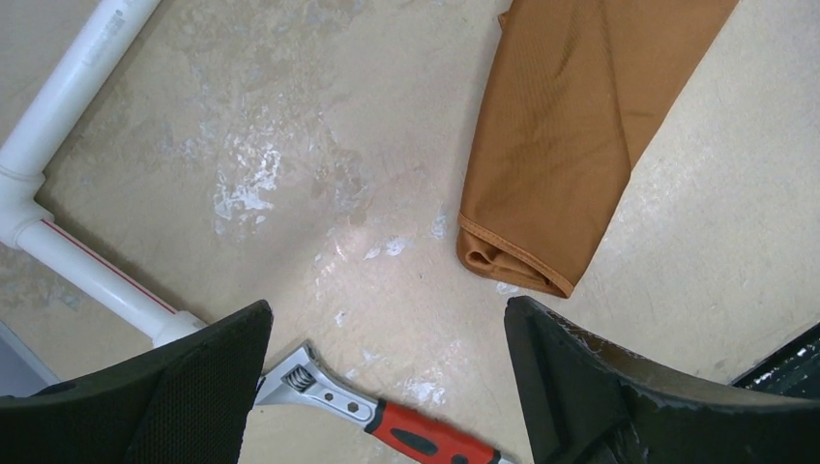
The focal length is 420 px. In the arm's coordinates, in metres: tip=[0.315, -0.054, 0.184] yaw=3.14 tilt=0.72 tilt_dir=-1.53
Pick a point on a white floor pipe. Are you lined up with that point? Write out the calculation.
White floor pipe: pixel (29, 232)
Going straight down, the gripper lands at: (412, 243)
Error right in the picture ≈ -0.271 m
Error up in the picture ≈ 0.010 m
Picture right, in the arm's axes = (cos(yaw), sin(yaw)) = (cos(3.14), sin(3.14)) = (-1.000, 0.002)
Picture up, in the arm's axes = (-sin(yaw), cos(yaw)) = (-0.002, -1.000)
Move = error right × picture right + error up × picture up = -0.271 × (-1.000, 0.002) + 0.010 × (-0.002, -1.000) = (0.271, -0.011) m
Goal = tip + move = (0.315, -0.054) + (0.271, -0.011) = (0.586, -0.065) m
Distance to move = √(0.271² + (-0.011)²) = 0.271 m
Lined up (within 0.02 m)? 0.271 ≥ 0.02, so no
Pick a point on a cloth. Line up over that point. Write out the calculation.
Cloth: pixel (596, 62)
Going straight down, the gripper lands at: (412, 243)
Error right in the picture ≈ 0.123 m
Error up in the picture ≈ 0.126 m
Picture right, in the arm's axes = (cos(yaw), sin(yaw)) = (cos(3.14), sin(3.14)) = (-1.000, 0.002)
Picture up, in the arm's axes = (-sin(yaw), cos(yaw)) = (-0.002, -1.000)
Move = error right × picture right + error up × picture up = 0.123 × (-1.000, 0.002) + 0.126 × (-0.002, -1.000) = (-0.123, -0.126) m
Goal = tip + move = (0.315, -0.054) + (-0.123, -0.126) = (0.192, -0.180) m
Distance to move = √((-0.123)² + (-0.126)²) = 0.176 m
Lined up before moving (within 0.02 m)? 0.176 ≥ 0.02, so no
